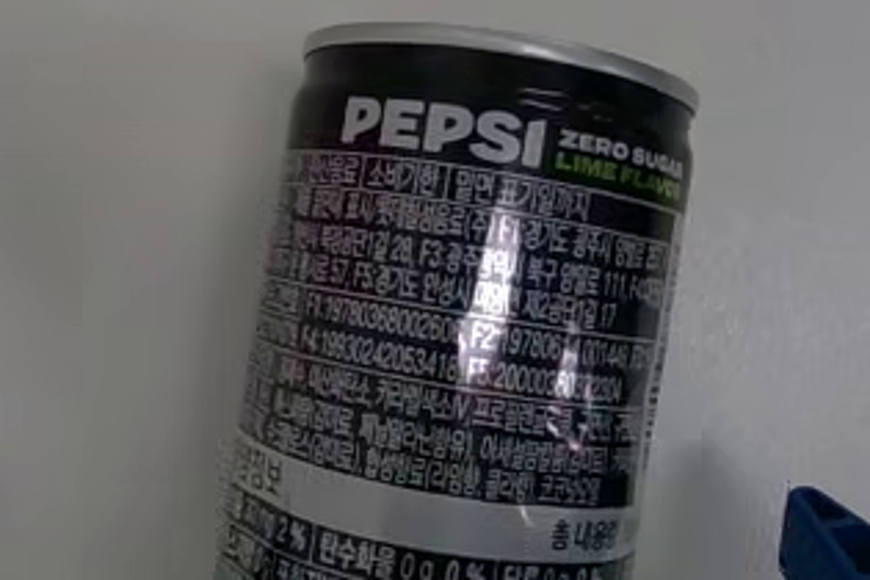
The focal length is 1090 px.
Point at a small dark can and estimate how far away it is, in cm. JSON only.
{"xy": [446, 498], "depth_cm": 11.9}
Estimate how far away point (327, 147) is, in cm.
12.9
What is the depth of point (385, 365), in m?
0.12
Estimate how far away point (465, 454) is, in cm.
11.9
